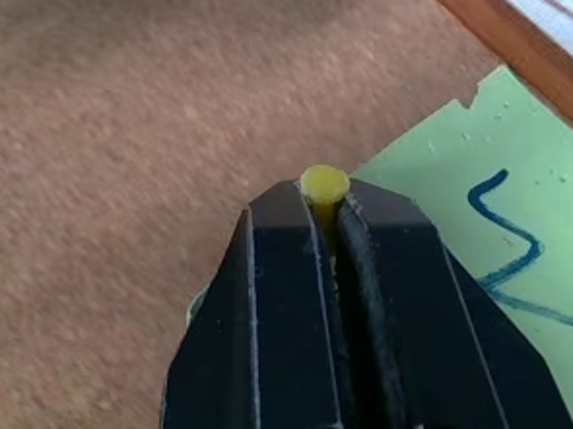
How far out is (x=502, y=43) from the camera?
0.24m

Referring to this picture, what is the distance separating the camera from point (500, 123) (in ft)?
0.73

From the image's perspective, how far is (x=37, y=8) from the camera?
0.778ft

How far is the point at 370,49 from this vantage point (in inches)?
9.33

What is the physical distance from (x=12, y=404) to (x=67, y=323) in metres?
0.02

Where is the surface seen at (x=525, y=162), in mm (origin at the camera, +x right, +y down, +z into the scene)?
(66, -15, 216)

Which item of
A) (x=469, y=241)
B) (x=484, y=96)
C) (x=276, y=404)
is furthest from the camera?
(x=484, y=96)

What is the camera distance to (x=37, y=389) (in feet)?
0.56

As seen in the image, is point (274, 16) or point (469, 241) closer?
point (469, 241)

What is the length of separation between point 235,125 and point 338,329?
0.501ft

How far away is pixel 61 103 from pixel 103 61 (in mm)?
20

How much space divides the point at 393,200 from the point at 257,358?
3.2 centimetres

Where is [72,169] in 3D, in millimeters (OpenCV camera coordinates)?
(-58, -12, 204)

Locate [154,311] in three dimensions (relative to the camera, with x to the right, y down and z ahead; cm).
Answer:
(-3.2, 2.3, 18.3)

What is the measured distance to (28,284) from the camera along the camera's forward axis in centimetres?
18.4

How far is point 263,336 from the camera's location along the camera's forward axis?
0.222ft

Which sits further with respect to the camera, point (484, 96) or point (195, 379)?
point (484, 96)

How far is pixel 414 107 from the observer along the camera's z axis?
0.738 ft

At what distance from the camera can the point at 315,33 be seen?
0.784 feet

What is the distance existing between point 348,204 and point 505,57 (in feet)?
0.54

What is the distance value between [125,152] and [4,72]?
0.05m

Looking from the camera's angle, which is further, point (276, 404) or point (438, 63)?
point (438, 63)

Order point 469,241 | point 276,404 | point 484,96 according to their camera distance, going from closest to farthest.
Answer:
point 276,404 → point 469,241 → point 484,96
